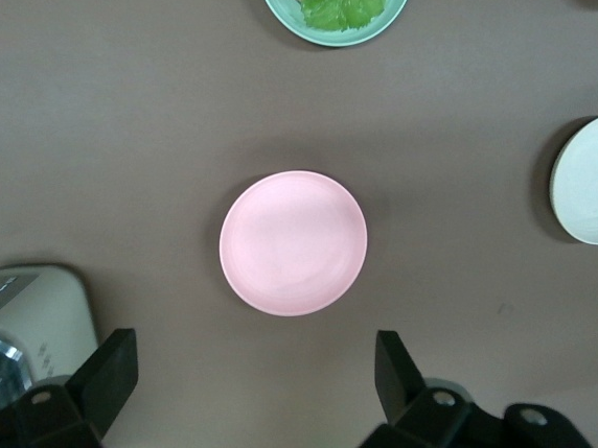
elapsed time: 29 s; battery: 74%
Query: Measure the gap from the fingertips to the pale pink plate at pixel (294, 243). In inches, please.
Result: 15.5
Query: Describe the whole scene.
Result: A pink plate sits near the middle of a plain grey-brown surface, with part of a green dish holding something leafy and green at the top edge and part of a white round dish at the right edge. A cream-coloured object with rounded corners is partly visible at the lower left. Black gripper parts reach in from the bottom corners.
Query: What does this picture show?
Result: It shows a robot gripper's view down onto a grey-brown surface with round dishes in pink, green and white, and a cream-coloured object at the lower left.
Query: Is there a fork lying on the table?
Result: No, there is no fork in view.
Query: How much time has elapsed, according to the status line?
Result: The elapsed time is 29 s.
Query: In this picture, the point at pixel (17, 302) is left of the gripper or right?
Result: left
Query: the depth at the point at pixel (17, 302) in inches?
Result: 16.1
